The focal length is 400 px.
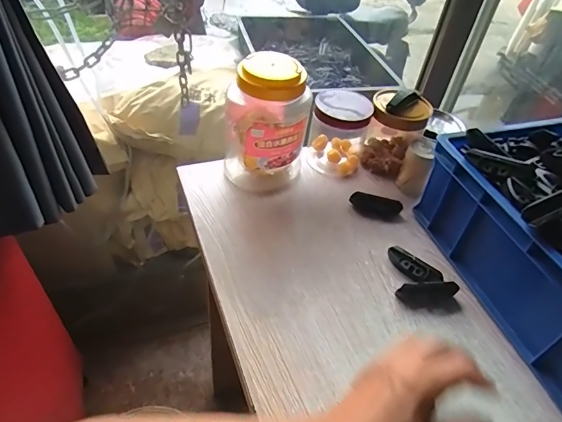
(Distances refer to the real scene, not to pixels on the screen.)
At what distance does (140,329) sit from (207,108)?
25.47 inches

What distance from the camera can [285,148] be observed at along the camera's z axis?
21.24 inches

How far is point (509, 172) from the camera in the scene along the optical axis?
0.424 meters

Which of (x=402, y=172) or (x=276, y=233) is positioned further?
(x=402, y=172)

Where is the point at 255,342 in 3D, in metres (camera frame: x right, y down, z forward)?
(-0.026, 0.136, 0.416)

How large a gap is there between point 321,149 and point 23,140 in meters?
0.438

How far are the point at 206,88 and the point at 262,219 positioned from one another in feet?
2.292

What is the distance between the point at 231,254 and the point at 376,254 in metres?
0.183

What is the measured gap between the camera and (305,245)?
515mm

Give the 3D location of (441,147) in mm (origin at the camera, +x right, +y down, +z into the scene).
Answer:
(196, -77, 493)

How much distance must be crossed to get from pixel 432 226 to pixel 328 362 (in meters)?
0.238

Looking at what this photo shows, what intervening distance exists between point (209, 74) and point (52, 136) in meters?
0.628

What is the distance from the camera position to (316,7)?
169.9 cm

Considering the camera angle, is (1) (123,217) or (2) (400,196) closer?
(2) (400,196)

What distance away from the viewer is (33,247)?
1.066 m

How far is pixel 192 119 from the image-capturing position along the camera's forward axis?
105.9cm

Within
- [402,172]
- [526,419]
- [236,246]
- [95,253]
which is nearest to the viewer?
[526,419]

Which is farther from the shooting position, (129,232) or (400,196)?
(129,232)

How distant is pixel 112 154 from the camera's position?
101.5 centimetres

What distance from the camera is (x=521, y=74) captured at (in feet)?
8.012

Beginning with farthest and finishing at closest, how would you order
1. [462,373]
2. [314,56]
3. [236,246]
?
1. [314,56]
2. [236,246]
3. [462,373]

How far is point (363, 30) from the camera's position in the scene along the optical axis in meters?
1.776

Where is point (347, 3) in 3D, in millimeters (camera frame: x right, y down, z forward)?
(283, -880, 1708)
